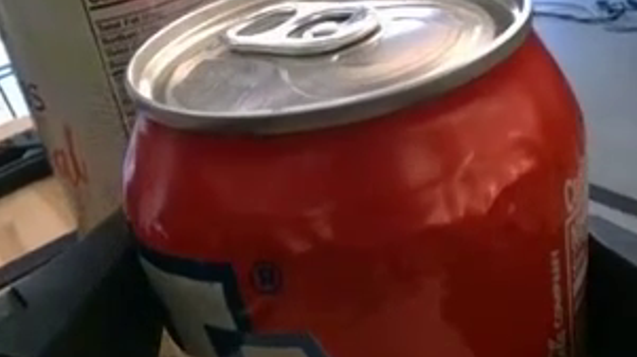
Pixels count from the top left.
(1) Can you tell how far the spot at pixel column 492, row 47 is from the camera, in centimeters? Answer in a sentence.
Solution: The depth of the spot at pixel column 492, row 47 is 7.8cm.
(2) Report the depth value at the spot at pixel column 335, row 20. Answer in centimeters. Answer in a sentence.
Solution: Looking through the camera, the spot at pixel column 335, row 20 is about 9.3cm away.
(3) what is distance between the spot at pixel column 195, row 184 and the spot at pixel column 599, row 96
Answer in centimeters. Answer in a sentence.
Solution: The spot at pixel column 195, row 184 and the spot at pixel column 599, row 96 are 258.3cm apart.
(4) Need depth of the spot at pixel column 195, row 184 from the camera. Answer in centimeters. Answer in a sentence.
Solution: The spot at pixel column 195, row 184 appears at a camera distance of 7.9cm.
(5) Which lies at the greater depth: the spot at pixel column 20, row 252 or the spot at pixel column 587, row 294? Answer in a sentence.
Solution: Measured from the camera, the farther of the spot at pixel column 20, row 252 and the spot at pixel column 587, row 294 is the spot at pixel column 20, row 252.
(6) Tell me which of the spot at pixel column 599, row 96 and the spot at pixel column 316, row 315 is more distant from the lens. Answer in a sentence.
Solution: Comparing the spot at pixel column 599, row 96 with the spot at pixel column 316, row 315, the object at greater depth is the spot at pixel column 599, row 96.
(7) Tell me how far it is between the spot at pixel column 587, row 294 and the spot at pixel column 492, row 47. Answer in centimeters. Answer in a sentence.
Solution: Going straight from the spot at pixel column 587, row 294 to the spot at pixel column 492, row 47 covers 4.2cm.
